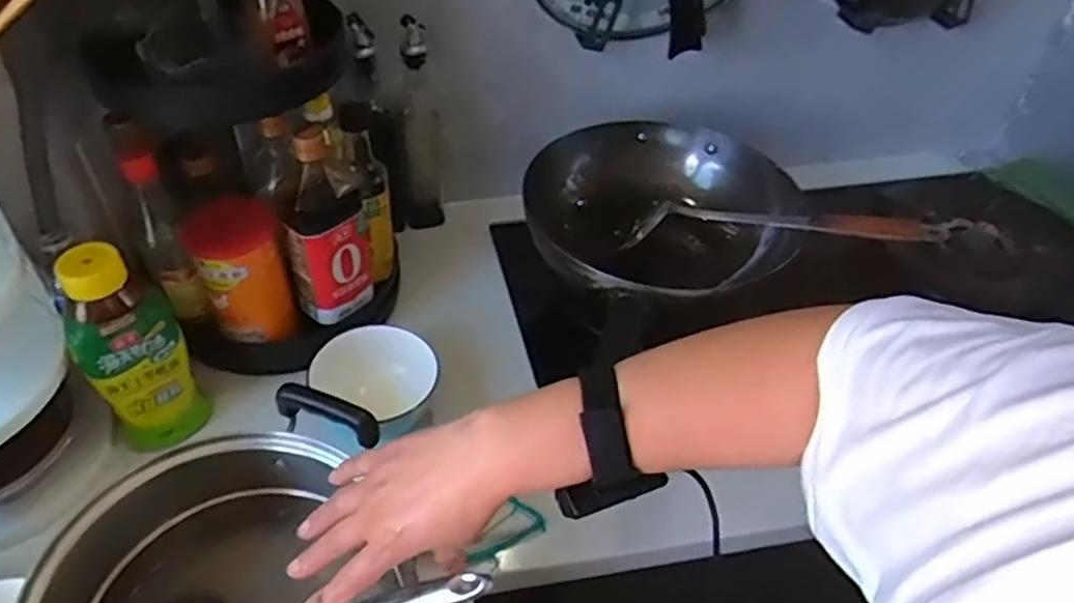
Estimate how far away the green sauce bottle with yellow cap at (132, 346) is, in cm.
70.3
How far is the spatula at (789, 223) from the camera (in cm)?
76.6
